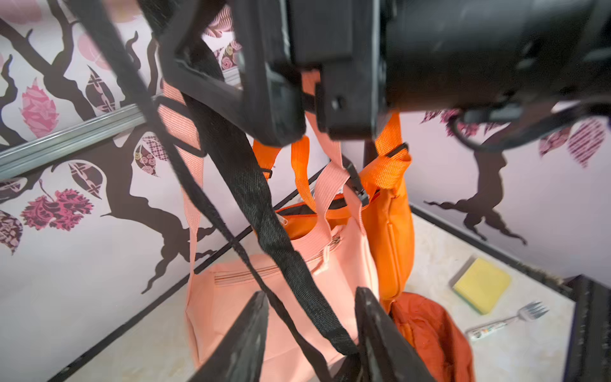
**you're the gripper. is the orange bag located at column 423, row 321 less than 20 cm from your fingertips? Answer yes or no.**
no

